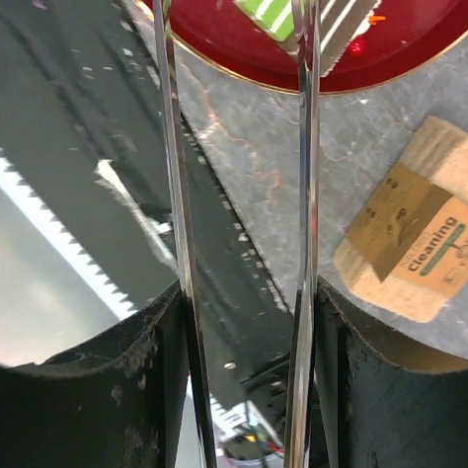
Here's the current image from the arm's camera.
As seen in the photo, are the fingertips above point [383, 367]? Yes
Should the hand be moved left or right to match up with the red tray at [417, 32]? Right
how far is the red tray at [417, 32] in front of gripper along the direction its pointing 205mm
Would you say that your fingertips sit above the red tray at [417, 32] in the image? No
